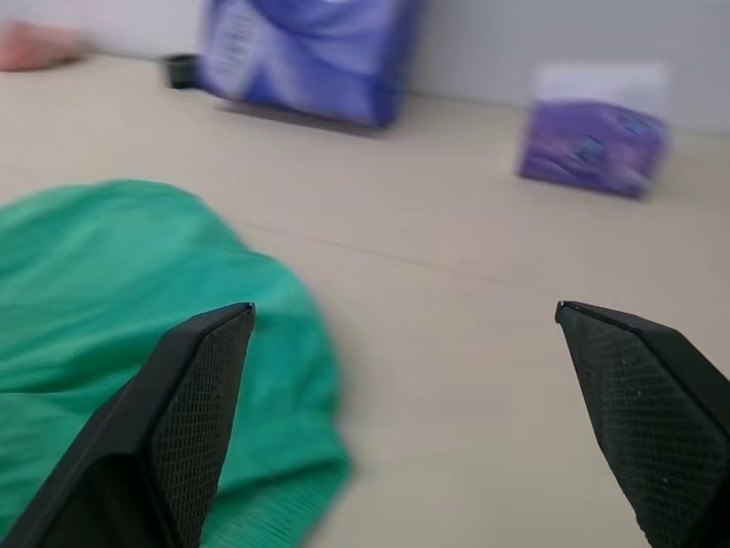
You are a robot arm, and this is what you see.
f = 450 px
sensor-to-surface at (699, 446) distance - 6.1 centimetres
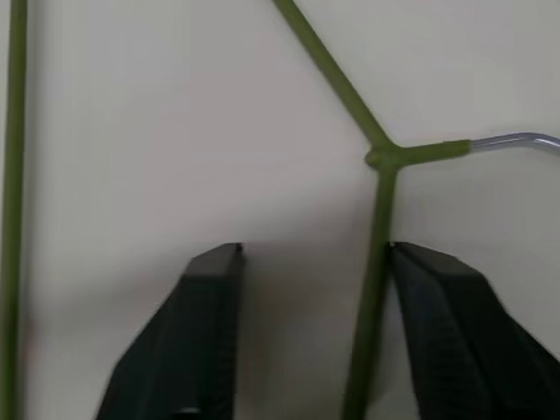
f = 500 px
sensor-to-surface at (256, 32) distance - 11.8 centimetres
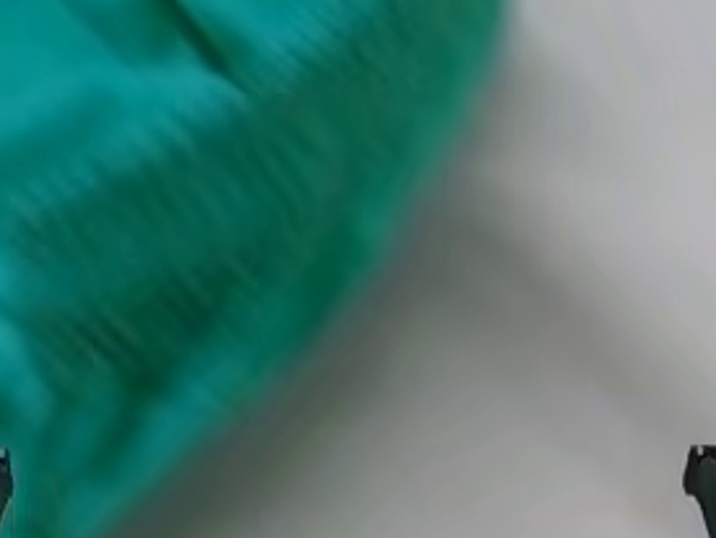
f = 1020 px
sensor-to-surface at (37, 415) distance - 13.5 centimetres
